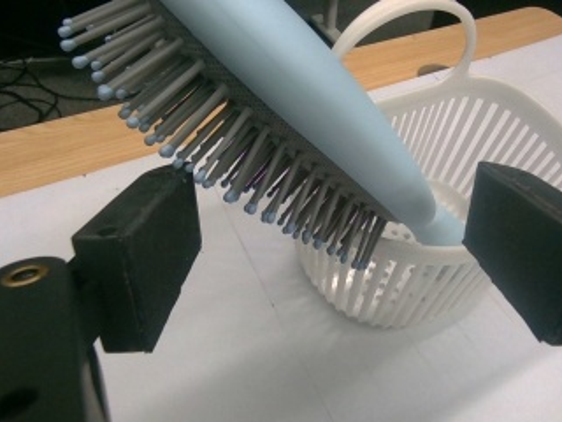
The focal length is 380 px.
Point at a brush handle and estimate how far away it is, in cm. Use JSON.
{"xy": [255, 34], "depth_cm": 6.6}
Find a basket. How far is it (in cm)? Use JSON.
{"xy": [468, 120], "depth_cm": 22.8}
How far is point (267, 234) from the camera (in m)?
0.25
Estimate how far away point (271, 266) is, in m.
0.24
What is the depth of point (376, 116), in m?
0.09
